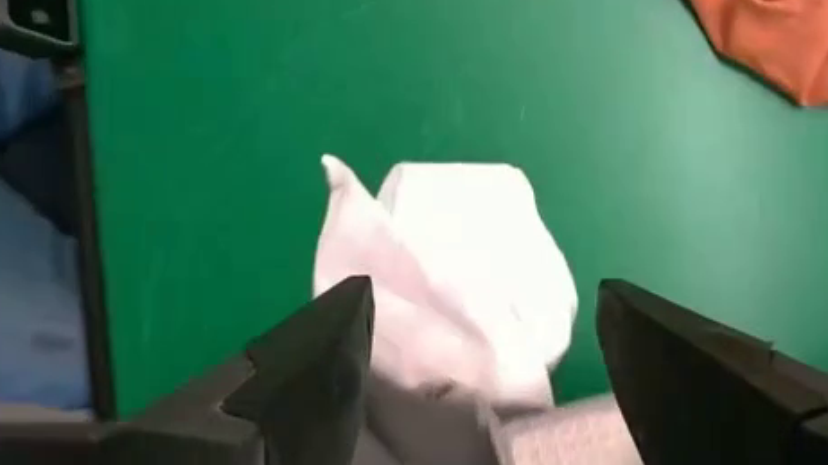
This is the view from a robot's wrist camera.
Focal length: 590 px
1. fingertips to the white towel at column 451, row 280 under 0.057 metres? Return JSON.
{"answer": false}
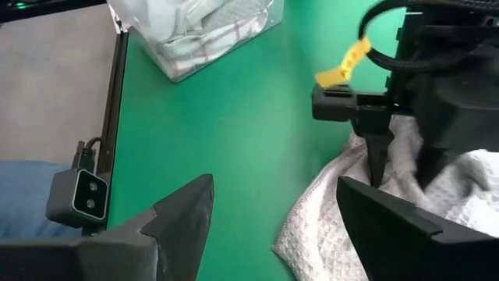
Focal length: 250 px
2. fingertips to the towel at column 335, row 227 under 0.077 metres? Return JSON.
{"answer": false}
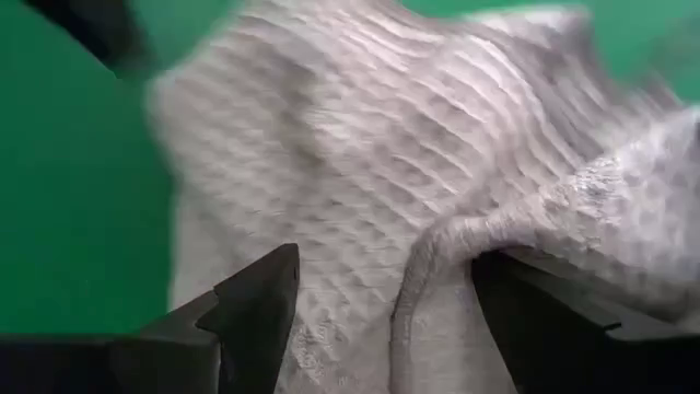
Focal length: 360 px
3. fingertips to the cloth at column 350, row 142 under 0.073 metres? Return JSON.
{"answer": true}
